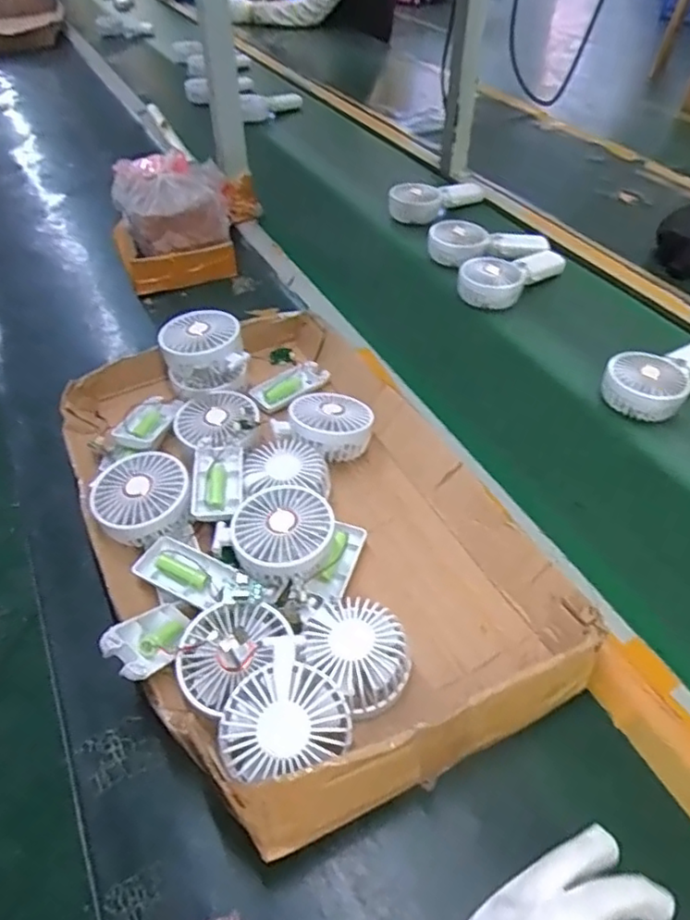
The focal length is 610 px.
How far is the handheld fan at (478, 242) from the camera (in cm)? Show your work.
Endpoints: (427, 243), (549, 243)
True size ≈ 18.9 cm
Size in the image = 549 - 427 = 122 px
Distance from the camera = focal length × true size / size in the image = 610 × 18.9 / 122 = 94.5 cm
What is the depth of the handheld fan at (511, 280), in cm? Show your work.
Endpoints: (457, 280), (563, 271)
True size ≈ 15.6 cm
Size in the image = √((563 - 457)² + (280 - 271)²) = 106 px
Distance from the camera = focal length × true size / size in the image = 610 × 15.6 / 106 = 89.8 cm
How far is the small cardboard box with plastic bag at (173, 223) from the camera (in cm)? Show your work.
Endpoints: (160, 154), (180, 290)
True size ≈ 21.1 cm
Size in the image = √((180 - 160)² + (290 - 154)²) = 137 px
Distance from the camera = focal length × true size / size in the image = 610 × 21.1 / 137 = 93.9 cm
